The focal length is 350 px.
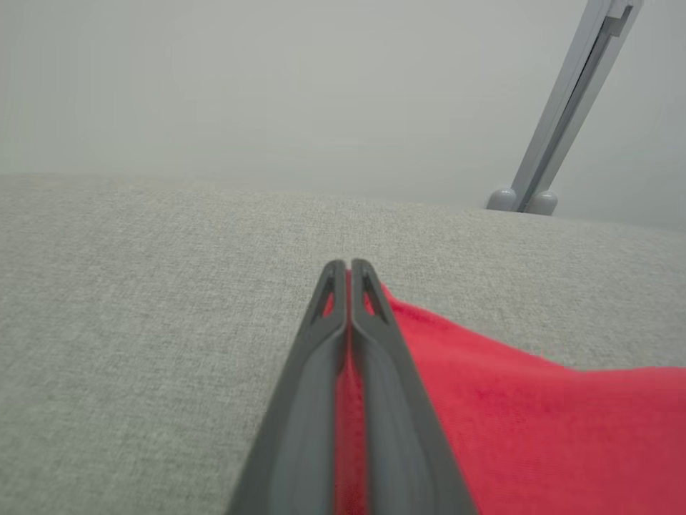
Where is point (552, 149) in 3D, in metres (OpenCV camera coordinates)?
(0.318, -0.164, 0.513)

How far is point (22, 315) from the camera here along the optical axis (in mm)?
169

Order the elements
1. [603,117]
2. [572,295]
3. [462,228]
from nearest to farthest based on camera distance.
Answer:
[572,295] < [462,228] < [603,117]

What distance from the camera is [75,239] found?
0.709 ft

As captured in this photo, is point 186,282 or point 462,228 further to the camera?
point 462,228

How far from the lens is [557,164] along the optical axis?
0.527 meters

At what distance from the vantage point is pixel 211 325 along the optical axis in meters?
0.169

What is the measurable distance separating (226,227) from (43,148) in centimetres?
58.9

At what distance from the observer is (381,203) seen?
0.893 ft

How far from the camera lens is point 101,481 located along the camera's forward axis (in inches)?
4.63

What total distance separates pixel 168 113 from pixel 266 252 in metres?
0.435

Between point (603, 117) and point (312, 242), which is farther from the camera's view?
point (603, 117)

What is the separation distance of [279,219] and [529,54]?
16.13 inches

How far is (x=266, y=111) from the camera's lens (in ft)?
1.663

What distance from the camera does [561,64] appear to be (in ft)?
1.414

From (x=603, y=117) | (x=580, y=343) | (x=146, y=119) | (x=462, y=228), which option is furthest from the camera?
(x=146, y=119)

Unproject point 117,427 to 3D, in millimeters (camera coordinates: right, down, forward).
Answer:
(-83, 62, 131)

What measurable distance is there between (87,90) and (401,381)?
0.655m

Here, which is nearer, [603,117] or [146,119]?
[603,117]

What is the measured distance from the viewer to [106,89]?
51.2cm

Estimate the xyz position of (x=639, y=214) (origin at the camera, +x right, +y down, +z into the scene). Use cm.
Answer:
(50.2, -7.3, 56.2)

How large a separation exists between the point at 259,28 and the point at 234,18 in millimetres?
33

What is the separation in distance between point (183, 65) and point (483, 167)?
45.7 centimetres
